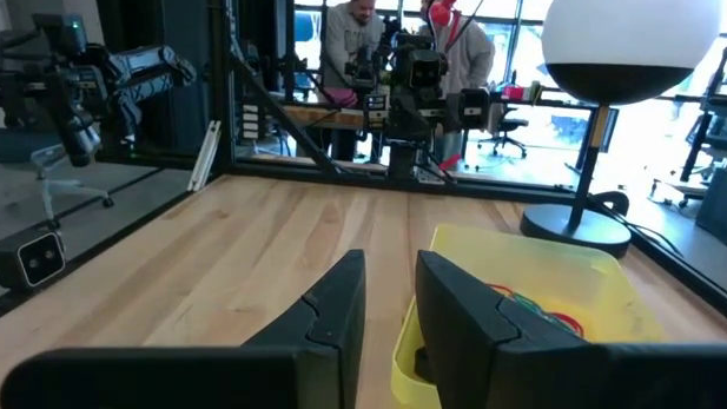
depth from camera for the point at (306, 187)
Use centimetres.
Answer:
73.9 centimeters
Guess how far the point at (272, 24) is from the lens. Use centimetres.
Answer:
258.1 centimeters
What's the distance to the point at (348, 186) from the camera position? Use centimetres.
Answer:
76.5 centimeters
